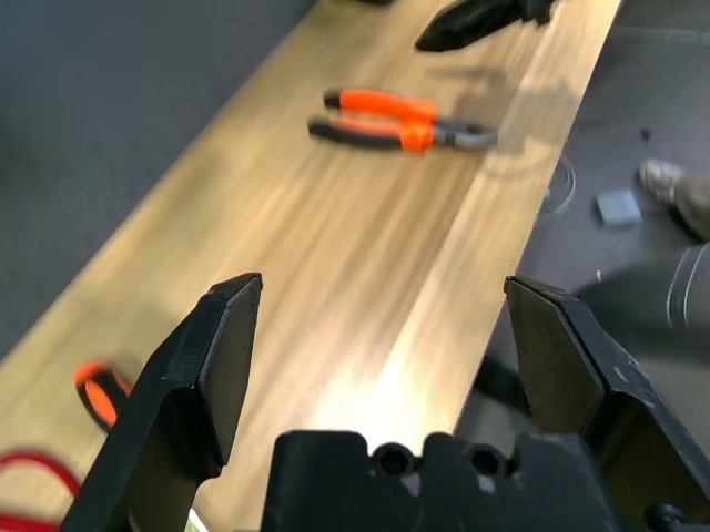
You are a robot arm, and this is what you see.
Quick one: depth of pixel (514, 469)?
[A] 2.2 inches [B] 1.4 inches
A
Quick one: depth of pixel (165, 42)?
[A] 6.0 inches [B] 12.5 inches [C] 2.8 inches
B
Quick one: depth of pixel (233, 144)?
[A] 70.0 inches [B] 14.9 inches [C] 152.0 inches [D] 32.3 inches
B
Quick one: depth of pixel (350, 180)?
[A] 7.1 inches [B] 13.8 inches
B
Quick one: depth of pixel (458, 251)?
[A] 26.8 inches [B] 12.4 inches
B
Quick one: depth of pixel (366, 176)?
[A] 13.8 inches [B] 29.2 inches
A
